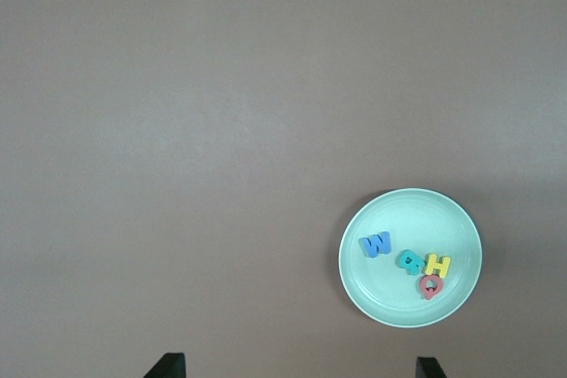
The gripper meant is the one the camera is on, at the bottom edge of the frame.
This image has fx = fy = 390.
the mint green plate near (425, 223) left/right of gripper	Right.
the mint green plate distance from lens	55.8 centimetres.
